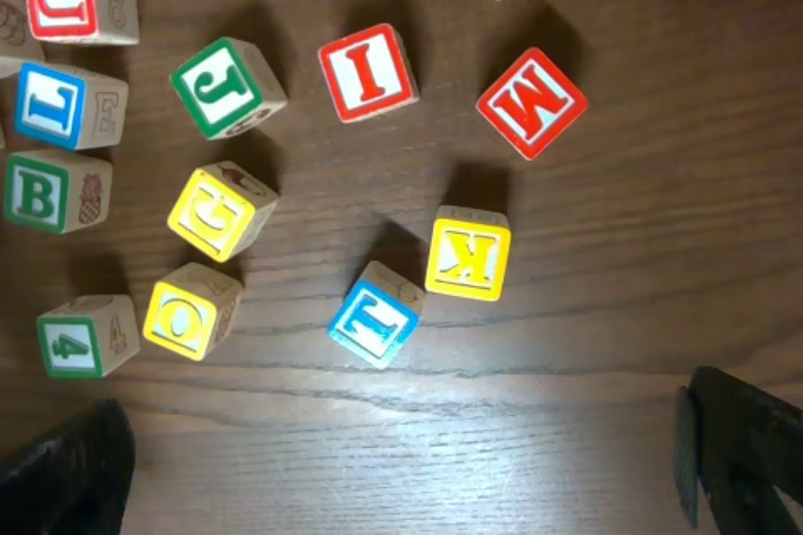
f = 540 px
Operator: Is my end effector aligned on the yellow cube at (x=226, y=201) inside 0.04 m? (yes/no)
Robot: no
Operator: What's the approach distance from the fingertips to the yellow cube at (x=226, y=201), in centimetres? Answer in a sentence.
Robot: The fingertips would come level with the yellow cube at (x=226, y=201) after a forward move of 13.5 cm.
